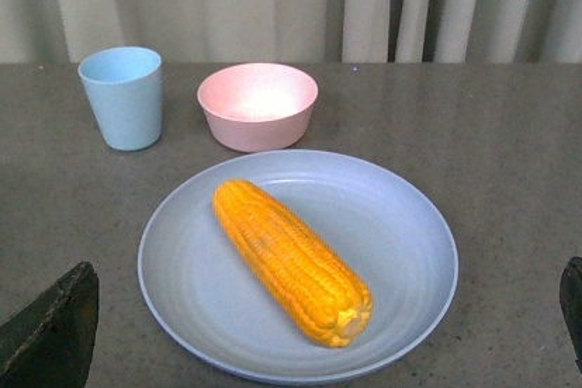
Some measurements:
**Question:** Let me know the depth of the corn. (Unit: inches)
**Answer:** 14.4 inches

